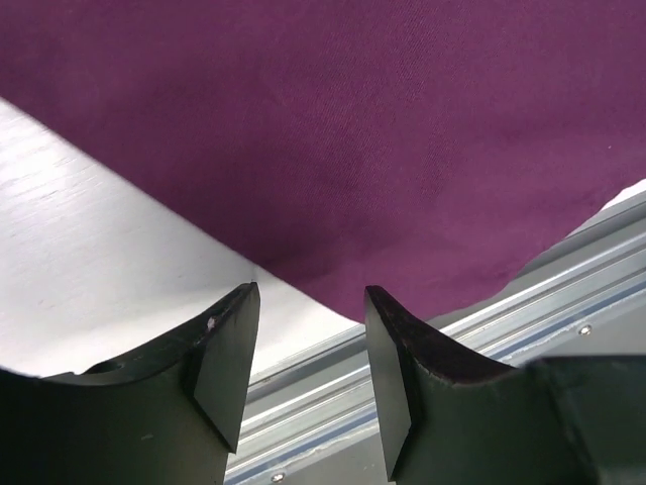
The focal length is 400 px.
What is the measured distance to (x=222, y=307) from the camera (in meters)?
0.116

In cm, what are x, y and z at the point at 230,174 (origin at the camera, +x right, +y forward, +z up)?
(-2.9, 12.2, 2.3)

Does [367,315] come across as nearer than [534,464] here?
No

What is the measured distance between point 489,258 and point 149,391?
0.170 m

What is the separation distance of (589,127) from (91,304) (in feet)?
0.658

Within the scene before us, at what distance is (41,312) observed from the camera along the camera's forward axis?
5.24 inches

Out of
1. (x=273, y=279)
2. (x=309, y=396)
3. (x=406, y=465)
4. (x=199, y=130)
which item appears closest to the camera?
(x=406, y=465)

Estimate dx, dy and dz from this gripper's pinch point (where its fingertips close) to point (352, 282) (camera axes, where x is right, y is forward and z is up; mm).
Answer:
(18, 23, 1)

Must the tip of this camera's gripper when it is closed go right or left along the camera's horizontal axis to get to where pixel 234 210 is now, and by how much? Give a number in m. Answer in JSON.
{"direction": "left", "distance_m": 0.024}

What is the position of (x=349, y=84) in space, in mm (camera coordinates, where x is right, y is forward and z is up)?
(7, 116, 48)

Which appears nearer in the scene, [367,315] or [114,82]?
[114,82]

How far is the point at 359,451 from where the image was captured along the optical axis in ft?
0.971

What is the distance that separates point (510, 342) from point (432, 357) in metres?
0.220

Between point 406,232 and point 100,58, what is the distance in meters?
0.118

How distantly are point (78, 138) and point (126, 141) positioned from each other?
0.038ft

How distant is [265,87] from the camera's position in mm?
109

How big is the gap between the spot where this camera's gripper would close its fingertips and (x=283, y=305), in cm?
2.5

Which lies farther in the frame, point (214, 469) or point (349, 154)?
point (349, 154)

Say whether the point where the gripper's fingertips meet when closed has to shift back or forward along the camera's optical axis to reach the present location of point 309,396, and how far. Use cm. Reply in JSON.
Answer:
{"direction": "forward", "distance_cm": 7.6}

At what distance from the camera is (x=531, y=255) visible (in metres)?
0.202

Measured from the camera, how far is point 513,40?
0.123 metres

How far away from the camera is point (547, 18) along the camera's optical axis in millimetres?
122

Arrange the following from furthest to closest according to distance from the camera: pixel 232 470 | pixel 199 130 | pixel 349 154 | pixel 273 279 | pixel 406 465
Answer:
1. pixel 232 470
2. pixel 273 279
3. pixel 349 154
4. pixel 199 130
5. pixel 406 465

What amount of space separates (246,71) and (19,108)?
0.055 meters

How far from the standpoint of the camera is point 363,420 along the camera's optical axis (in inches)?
10.65

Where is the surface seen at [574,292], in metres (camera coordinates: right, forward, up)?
(0.163, 0.256, -0.029)

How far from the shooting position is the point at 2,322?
131 millimetres
